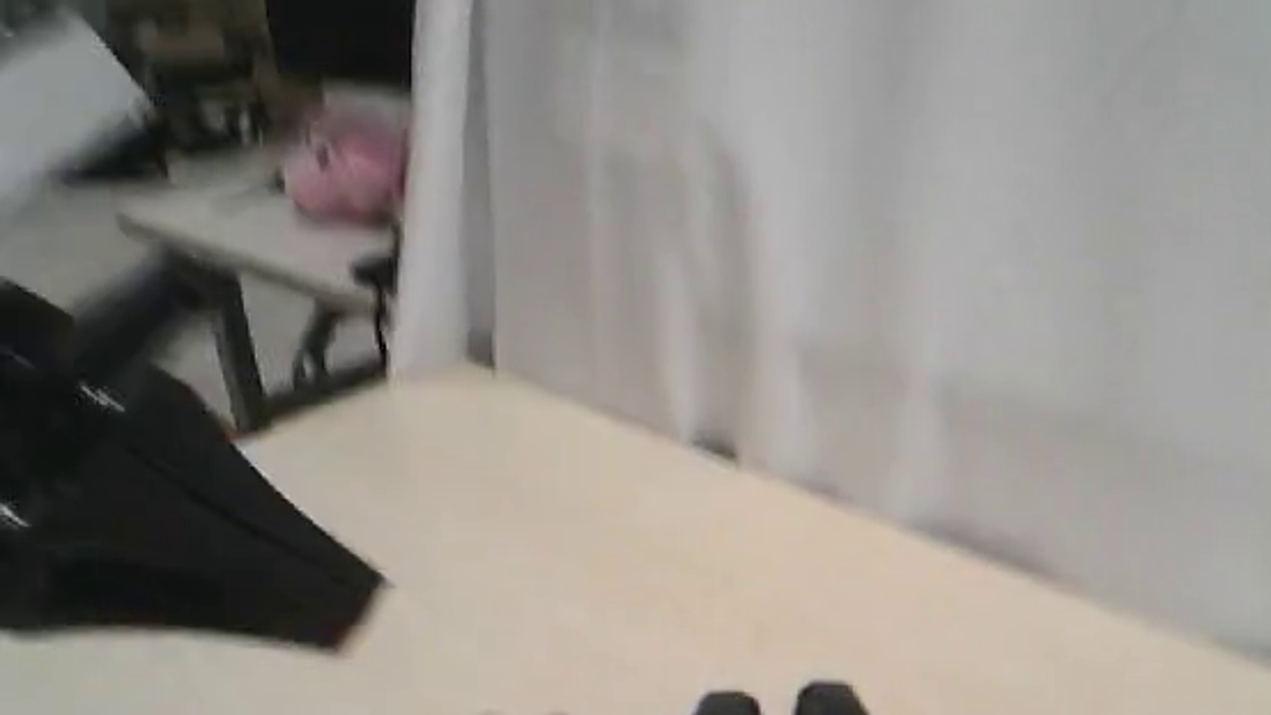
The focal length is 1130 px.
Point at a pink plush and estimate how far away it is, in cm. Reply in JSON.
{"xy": [345, 166], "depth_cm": 111.7}
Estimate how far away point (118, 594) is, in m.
0.212
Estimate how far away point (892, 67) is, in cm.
63.1
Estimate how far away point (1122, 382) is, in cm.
64.3
